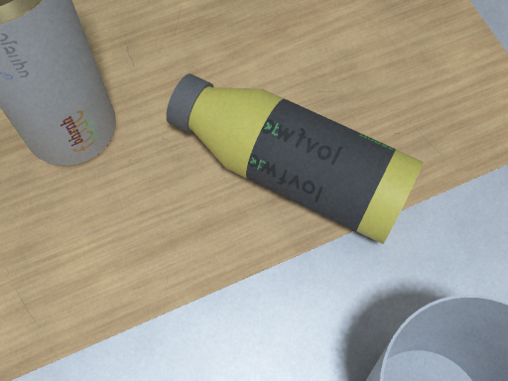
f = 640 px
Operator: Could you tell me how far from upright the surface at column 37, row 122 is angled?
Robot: 0 deg
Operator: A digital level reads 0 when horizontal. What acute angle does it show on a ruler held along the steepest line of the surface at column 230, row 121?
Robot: 32 deg
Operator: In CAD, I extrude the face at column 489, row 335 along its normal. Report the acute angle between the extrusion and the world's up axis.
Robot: 86 deg
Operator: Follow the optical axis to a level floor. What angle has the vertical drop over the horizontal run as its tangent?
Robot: 67 deg
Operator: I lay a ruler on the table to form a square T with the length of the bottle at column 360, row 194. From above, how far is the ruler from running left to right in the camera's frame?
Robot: 63 deg
